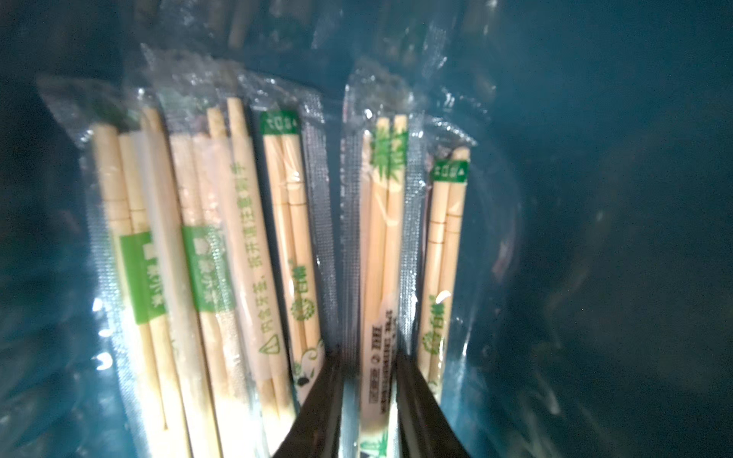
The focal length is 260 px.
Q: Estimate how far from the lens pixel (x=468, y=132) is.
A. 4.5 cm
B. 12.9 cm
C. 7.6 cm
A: C
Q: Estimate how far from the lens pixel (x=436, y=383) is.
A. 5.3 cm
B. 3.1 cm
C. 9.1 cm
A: C
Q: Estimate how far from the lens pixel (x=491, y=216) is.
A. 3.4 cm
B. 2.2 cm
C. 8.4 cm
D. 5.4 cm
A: C
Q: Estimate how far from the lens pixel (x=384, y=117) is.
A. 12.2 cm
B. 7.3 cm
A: B
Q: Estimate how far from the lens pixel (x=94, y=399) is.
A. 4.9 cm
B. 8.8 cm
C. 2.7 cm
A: B
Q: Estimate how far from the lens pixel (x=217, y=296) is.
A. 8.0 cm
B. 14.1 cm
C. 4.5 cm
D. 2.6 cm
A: A
